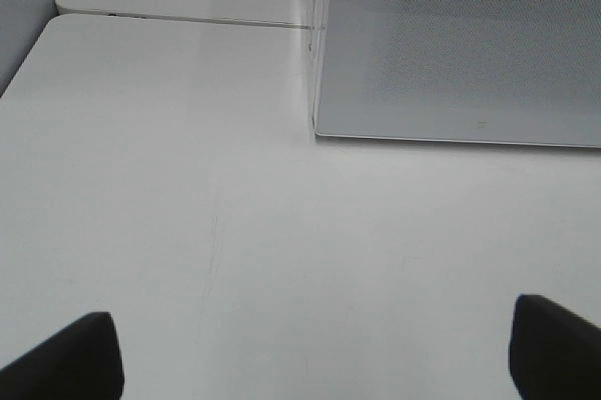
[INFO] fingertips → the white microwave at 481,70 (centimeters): 42.8
